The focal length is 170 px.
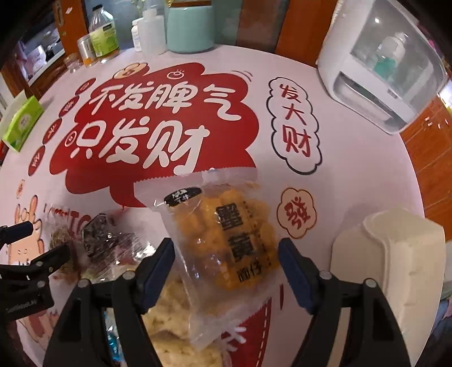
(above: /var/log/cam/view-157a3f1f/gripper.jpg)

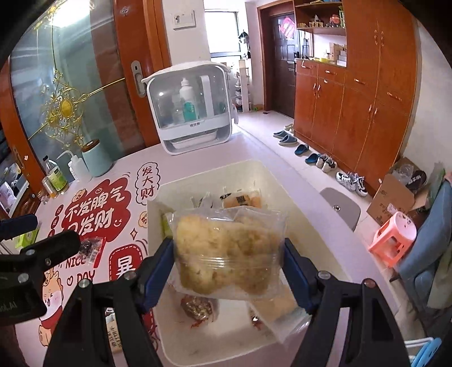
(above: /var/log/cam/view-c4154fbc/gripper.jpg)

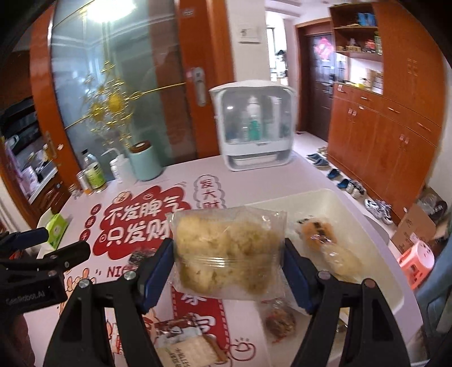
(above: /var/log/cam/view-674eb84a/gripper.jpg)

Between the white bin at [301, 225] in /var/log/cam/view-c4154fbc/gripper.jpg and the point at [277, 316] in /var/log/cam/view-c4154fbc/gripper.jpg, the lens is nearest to the point at [277, 316] in /var/log/cam/view-c4154fbc/gripper.jpg.
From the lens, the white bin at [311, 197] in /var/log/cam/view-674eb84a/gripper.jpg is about 35.7 cm away.
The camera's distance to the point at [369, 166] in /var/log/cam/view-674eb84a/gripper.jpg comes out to 131.0 cm.
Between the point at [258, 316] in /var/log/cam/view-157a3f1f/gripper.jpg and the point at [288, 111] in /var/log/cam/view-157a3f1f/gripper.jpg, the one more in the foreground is the point at [258, 316] in /var/log/cam/view-157a3f1f/gripper.jpg.
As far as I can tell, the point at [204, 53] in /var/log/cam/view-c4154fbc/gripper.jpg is 50.3 cm from the camera.
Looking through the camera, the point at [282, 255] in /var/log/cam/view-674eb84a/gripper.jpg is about 9.8 cm away.
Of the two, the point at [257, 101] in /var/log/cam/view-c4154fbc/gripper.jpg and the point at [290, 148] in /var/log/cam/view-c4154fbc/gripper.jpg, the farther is the point at [257, 101] in /var/log/cam/view-c4154fbc/gripper.jpg.
